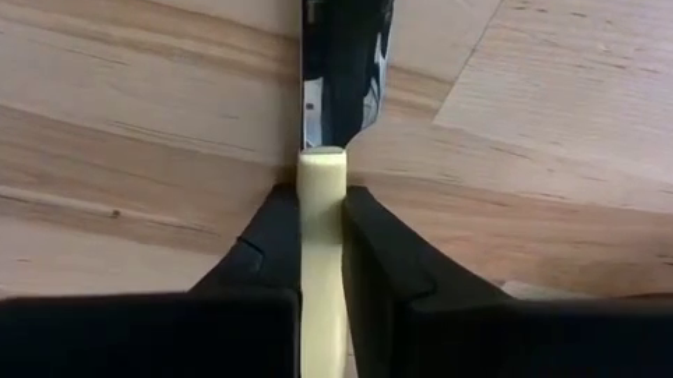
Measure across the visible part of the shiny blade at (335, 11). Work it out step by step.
Real size ≈ 1.4 cm
Endpoints: (303, 11), (391, 12)
Size in pixels = √((391 − 303)² + (12 − 11)²) = 88 px
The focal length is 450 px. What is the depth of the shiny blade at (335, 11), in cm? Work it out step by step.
Depth = focal length × real size ÷ size in pixels = 450 × 1.4 ÷ 88 = 7.2 cm
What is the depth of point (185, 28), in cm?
7.4
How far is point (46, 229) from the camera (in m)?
0.103
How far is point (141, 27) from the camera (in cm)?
7.4
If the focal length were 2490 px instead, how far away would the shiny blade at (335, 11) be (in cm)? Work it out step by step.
Depth = focal length × real size ÷ size in pixels = 2490 × 1.4 ÷ 88 = 39.6 cm
